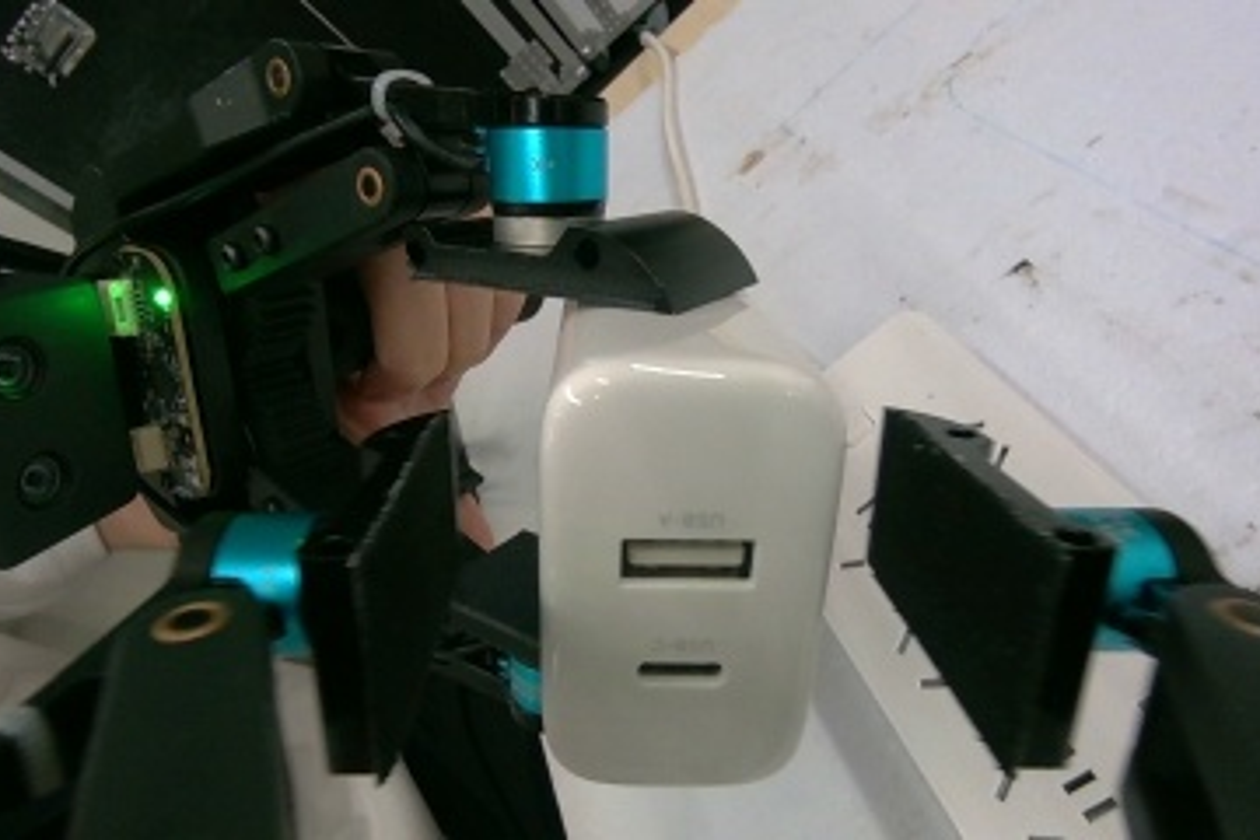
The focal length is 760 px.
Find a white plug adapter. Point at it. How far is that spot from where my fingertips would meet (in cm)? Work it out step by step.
Where the fingertips would meet: pixel (647, 463), depth ≈ 11.2 cm
White plug adapter: pixel (694, 425), depth ≈ 7.8 cm
Ahead = object depth − fingertip depth = 7.8 − 11.2 = -3.4 cm
Right of the fingertips ≈ 0.2 cm
Down from the fingertips ≈ -0.6 cm
Distance = √(ahead² + right² + down²) = √((-3.4)² + 0.2² + (-0.6)²) = 3.5 cm
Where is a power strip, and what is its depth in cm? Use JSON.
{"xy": [911, 369], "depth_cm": 25.2}
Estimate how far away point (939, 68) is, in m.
0.351
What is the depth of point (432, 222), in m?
0.106
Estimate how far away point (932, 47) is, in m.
0.361
